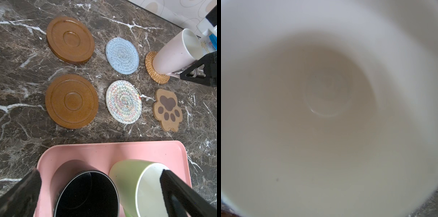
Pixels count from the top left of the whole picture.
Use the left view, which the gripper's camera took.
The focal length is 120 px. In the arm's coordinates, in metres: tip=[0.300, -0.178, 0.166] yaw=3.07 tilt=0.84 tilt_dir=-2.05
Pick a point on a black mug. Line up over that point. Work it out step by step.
Black mug: at (86, 196)
Going straight down, the gripper lands at: (68, 159)
Gap right in the picture ≈ 0.037 m
Gap up in the picture ≈ -0.061 m
Picture right, in the arm's axes = (cos(yaw), sin(yaw)) = (cos(3.07), sin(3.07)) = (-0.997, 0.072)
Picture up, in the arm's axes = (-sin(yaw), cos(yaw)) = (-0.072, -0.997)
Move = gap right × picture right + gap up × picture up = 0.037 × (-0.997, 0.072) + (-0.061) × (-0.072, -0.997) = (-0.032, 0.063) m
New position = tip + move = (0.300, -0.178) + (-0.032, 0.063) = (0.268, -0.115) m
Length of the move = √((-0.032)² + 0.063²) = 0.071 m
Lined up before moving (within 0.02 m)? 0.071 ≥ 0.02, so no
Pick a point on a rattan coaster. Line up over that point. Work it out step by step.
Rattan coaster: at (152, 75)
Going straight down, the gripper lands at: (68, 159)
Gap right in the picture ≈ 0.234 m
Gap up in the picture ≈ 0.218 m
Picture right, in the arm's axes = (cos(yaw), sin(yaw)) = (cos(3.07), sin(3.07)) = (-0.997, 0.072)
Picture up, in the arm's axes = (-sin(yaw), cos(yaw)) = (-0.072, -0.997)
Move = gap right × picture right + gap up × picture up = 0.234 × (-0.997, 0.072) + 0.218 × (-0.072, -0.997) = (-0.249, -0.200) m
New position = tip + move = (0.300, -0.178) + (-0.249, -0.200) = (0.051, -0.378) m
Length of the move = √((-0.249)² + (-0.200)²) = 0.319 m
Lined up before moving (within 0.02 m)? 0.319 ≥ 0.02, so no
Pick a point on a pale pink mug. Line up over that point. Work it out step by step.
Pale pink mug: at (172, 56)
Going straight down, the gripper lands at: (68, 159)
Gap right in the picture ≈ 0.229 m
Gap up in the picture ≈ 0.227 m
Picture right, in the arm's axes = (cos(yaw), sin(yaw)) = (cos(3.07), sin(3.07)) = (-0.997, 0.072)
Picture up, in the arm's axes = (-sin(yaw), cos(yaw)) = (-0.072, -0.997)
Move = gap right × picture right + gap up × picture up = 0.229 × (-0.997, 0.072) + 0.227 × (-0.072, -0.997) = (-0.245, -0.210) m
New position = tip + move = (0.300, -0.178) + (-0.245, -0.210) = (0.055, -0.388) m
Length of the move = √((-0.245)² + (-0.210)²) = 0.323 m
Lined up before moving (within 0.02 m)? 0.323 ≥ 0.02, so no
